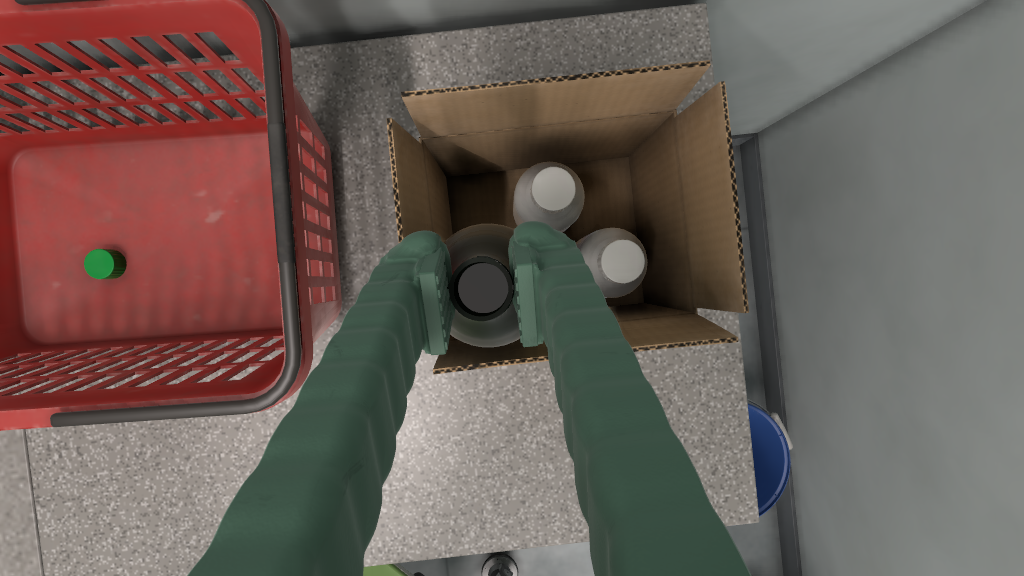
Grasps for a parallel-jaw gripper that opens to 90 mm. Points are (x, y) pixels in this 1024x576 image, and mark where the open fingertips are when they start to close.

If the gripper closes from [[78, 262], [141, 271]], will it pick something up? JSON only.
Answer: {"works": true}

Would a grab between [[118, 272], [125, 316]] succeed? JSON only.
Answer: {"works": false, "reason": "finger_hits_object"}

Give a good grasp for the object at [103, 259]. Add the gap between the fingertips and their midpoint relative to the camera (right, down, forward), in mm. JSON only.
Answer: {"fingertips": [[110, 239], [110, 288]], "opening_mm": 53, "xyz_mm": [-435, -26, 609]}

